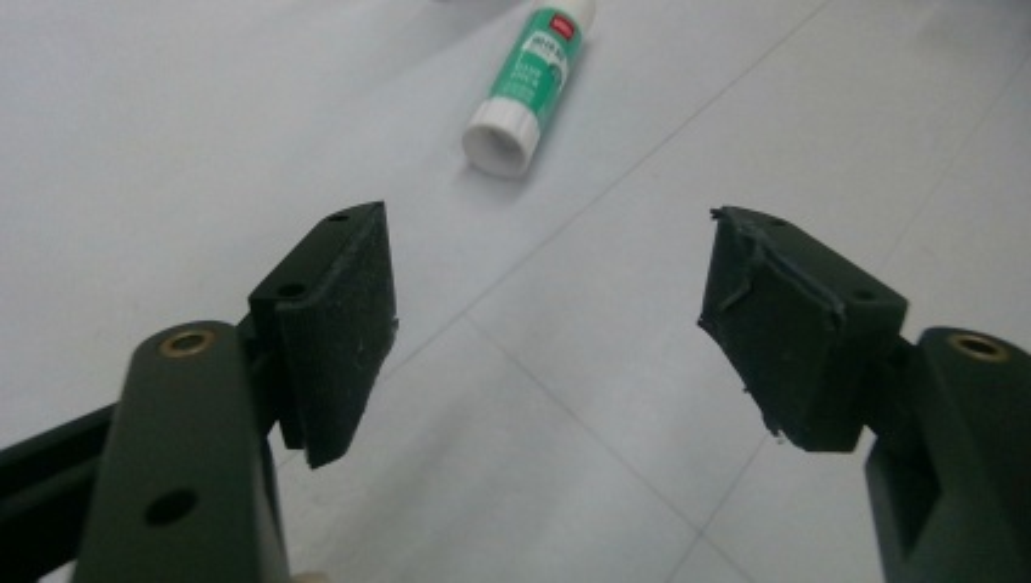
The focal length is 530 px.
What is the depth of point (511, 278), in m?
0.176
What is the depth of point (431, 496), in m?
0.141
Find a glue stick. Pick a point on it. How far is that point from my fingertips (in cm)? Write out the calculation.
Where the fingertips would meet: at (538, 268), depth ≈ 10.8 cm
Glue stick: at (526, 69), depth ≈ 19.1 cm
Forward = object depth − fingertip depth = 19.1 − 10.8 = 8.3 cm
Right of the fingertips ≈ -0.1 cm
Down from the fingertips ≈ -7.6 cm
Straight-line distance = √(forward² + right² + down²) = √(8.3² + (-0.1)² + (-7.6)²) = 11.3 cm
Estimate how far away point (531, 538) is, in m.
0.138
